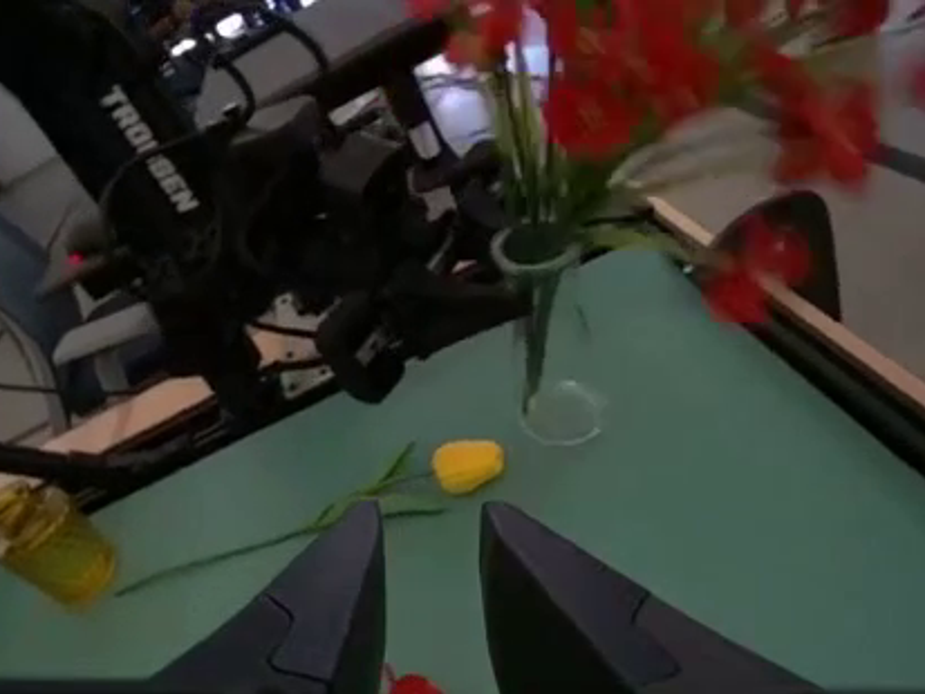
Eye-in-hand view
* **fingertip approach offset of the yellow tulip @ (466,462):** 33.4 centimeters
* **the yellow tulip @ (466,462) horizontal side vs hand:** right
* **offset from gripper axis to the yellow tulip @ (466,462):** right by 5.4 centimeters, down by 14.4 centimeters
